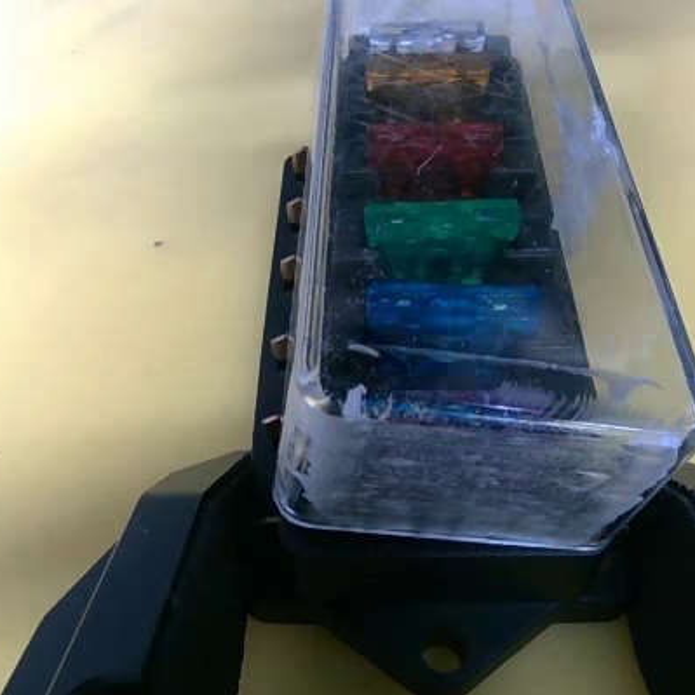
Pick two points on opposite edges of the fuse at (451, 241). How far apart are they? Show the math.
Actual span ≈ 1.9 cm
Endpoints: (368, 241), (512, 241)
Span in the image = 512 - 368 = 144 px
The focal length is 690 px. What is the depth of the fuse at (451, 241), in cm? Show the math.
Depth = focal length · actual span / span in the image = 690 · 1.9 / 144 = 9.1 cm
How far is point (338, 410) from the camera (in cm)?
6.3
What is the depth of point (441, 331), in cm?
7.6
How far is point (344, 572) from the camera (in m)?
0.08
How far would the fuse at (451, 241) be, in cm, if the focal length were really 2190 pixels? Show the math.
Depth = focal length · actual span / span in the image = 2190 · 1.9 / 144 = 28.9 cm
